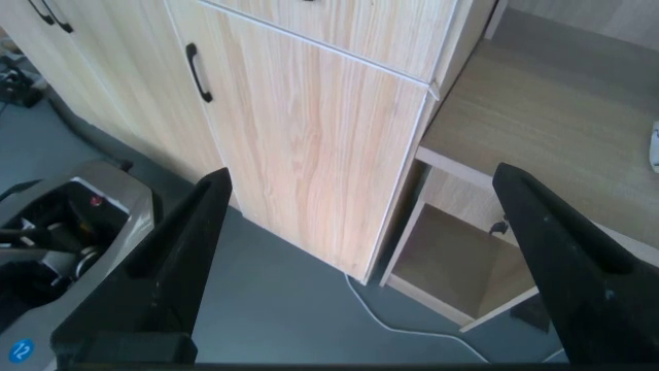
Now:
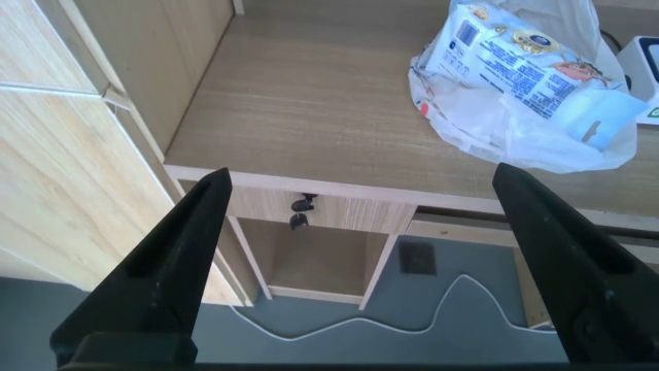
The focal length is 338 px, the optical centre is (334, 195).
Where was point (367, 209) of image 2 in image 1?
hidden
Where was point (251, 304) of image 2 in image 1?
[365, 283]
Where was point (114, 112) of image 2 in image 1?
[426, 99]
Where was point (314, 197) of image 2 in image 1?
hidden
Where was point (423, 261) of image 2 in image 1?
[538, 315]
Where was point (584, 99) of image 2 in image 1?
out of view
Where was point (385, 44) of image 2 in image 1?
[624, 101]
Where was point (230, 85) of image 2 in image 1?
[476, 98]
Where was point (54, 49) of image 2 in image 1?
[428, 48]
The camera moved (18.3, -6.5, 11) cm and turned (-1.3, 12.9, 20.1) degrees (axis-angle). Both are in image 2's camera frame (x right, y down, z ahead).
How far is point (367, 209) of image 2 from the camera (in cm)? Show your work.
In image 1: hidden, so can't triangulate
Estimated depth ≈ 46.2 cm
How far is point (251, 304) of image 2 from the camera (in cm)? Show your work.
In image 1: (365, 283)
Lens distortion: small
Corrected for the turn = (365, 283) rotated by (1.3, -12.9, -20.1) degrees = (317, 272)
Parallax in x = 317 - 251 = 66 px
Pixels from centre = 317 - 334 = -17 px
Depth = (focal length * move right - pixels from centre * move ahead) / parallax = (338 * 18.3 - (-17) * 11) / 66 = (6185.4 - (-187)) / 66 = 6372.4 / 66 = 96.6 cm
